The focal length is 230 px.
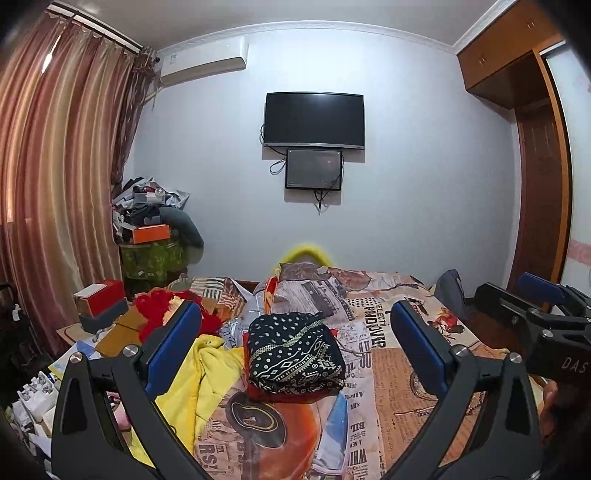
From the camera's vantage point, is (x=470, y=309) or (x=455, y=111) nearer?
(x=455, y=111)

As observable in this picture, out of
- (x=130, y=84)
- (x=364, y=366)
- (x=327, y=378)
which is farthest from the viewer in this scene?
(x=130, y=84)

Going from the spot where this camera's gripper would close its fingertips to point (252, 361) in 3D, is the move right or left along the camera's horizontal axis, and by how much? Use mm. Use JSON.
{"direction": "left", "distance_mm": 90}

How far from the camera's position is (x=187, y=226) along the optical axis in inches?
61.83

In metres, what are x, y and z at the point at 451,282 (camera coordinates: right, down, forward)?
(1.244, 0.352, 1.485)

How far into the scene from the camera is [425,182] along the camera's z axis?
1543mm

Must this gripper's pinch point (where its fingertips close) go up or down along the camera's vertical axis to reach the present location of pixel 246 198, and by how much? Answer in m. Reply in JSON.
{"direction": "up", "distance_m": 0.337}

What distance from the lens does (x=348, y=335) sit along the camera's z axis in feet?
2.054

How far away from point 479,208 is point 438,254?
0.611 m

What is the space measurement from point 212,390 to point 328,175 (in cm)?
144.1

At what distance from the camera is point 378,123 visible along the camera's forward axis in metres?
1.491

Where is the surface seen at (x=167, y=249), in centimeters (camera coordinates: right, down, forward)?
(-93.4, 8.2, 145.1)

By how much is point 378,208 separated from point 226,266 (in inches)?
50.62

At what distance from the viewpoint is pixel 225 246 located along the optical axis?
175.9 centimetres

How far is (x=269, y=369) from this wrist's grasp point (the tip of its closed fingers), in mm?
336

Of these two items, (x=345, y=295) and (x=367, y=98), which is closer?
(x=345, y=295)

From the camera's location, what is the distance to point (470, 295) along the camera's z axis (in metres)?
1.675

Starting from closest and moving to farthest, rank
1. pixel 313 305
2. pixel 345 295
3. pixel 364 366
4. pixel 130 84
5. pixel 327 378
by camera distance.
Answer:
1. pixel 327 378
2. pixel 364 366
3. pixel 313 305
4. pixel 345 295
5. pixel 130 84

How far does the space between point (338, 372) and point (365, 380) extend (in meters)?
0.085

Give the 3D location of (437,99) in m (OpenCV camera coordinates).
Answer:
(1.216, -1.196, 1.392)

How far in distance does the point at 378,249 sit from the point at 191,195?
1.566 meters

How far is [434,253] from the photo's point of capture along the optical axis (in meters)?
1.636

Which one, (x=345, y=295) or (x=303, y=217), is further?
(x=303, y=217)

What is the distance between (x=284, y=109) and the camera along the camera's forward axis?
4.822 ft

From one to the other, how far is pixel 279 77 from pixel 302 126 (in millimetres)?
518

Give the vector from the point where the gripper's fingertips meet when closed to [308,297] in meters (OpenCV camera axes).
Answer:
(0.043, 0.175, 0.656)

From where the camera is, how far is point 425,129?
1459 mm
